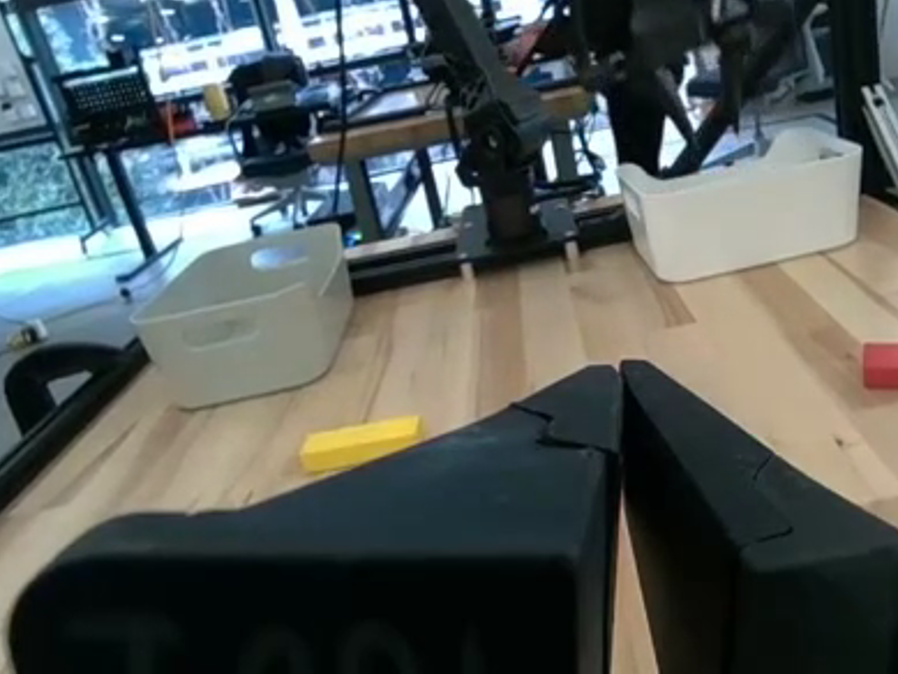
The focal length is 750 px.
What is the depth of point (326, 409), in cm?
54.4
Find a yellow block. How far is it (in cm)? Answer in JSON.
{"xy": [342, 446], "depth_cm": 46.3}
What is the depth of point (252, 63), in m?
3.526
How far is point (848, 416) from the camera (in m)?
0.416
